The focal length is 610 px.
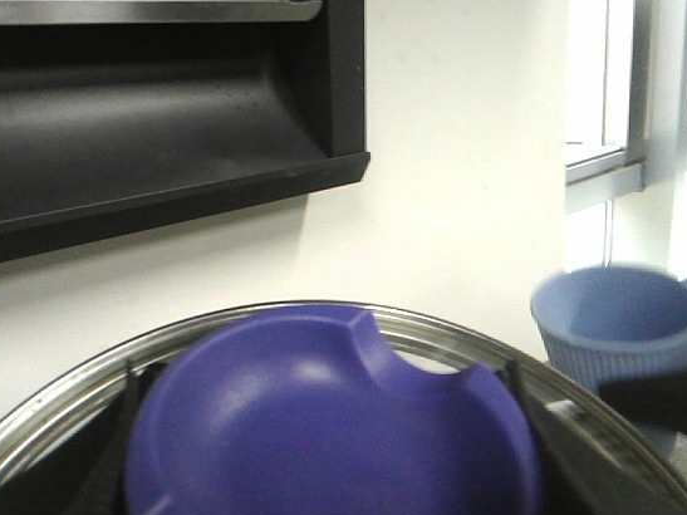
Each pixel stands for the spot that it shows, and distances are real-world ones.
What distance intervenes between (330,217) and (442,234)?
0.474 ft

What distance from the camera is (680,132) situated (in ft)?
4.728

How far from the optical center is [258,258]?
0.484 m

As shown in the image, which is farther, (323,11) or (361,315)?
(323,11)

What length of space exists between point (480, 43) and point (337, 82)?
0.242 meters

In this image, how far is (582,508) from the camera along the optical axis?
7.2 cm

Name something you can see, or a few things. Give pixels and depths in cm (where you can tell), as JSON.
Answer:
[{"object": "black range hood", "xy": [117, 121], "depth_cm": 35.9}, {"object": "window", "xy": [651, 97]}, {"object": "cup", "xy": [619, 329]}]

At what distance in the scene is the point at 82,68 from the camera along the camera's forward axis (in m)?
0.351

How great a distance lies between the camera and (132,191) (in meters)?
0.352

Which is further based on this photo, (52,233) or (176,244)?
(176,244)

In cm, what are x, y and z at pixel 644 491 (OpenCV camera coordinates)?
(3.5, 2.7, 7.4)

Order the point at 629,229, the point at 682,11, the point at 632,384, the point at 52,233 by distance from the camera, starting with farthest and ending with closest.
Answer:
the point at 629,229, the point at 682,11, the point at 52,233, the point at 632,384

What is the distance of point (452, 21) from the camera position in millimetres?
561

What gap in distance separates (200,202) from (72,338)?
0.130 m

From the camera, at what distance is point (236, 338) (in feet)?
0.310

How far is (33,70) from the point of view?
1.097ft

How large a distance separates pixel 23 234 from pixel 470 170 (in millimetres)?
430

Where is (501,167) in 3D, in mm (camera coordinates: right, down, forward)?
(167, -95, 651)
